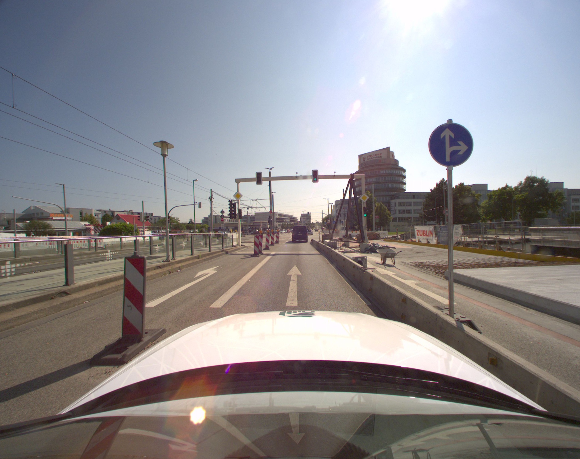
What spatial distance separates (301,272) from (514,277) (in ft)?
18.9

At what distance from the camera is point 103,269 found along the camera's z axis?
22.1ft

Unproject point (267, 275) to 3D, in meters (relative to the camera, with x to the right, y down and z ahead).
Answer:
(-0.87, 1.55, 7.18)

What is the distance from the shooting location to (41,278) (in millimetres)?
5386

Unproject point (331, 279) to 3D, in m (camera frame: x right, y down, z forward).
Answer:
(1.13, 1.51, 6.48)

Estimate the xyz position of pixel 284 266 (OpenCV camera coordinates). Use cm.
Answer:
(-39, 155, 894)

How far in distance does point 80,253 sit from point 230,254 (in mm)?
9050

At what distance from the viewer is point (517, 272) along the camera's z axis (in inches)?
237

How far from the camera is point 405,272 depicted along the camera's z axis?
7.88 meters

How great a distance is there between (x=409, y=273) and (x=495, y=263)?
388 centimetres

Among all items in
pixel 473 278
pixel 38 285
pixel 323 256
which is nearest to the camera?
pixel 38 285

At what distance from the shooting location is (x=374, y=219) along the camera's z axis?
5327 centimetres

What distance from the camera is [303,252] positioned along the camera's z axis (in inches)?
566

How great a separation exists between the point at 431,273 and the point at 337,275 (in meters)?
3.37

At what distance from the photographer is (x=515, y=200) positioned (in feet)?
220

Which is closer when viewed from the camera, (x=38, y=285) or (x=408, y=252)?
(x=38, y=285)

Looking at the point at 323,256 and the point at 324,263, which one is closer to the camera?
the point at 324,263

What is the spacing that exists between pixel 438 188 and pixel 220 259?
218 ft

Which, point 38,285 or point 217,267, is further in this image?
point 217,267

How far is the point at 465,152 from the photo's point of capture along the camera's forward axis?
2.99 m

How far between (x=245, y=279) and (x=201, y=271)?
2.42 metres

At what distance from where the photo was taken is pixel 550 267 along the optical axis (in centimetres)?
638

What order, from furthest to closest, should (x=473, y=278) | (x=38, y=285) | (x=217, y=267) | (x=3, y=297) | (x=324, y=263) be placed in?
(x=324, y=263), (x=217, y=267), (x=473, y=278), (x=38, y=285), (x=3, y=297)
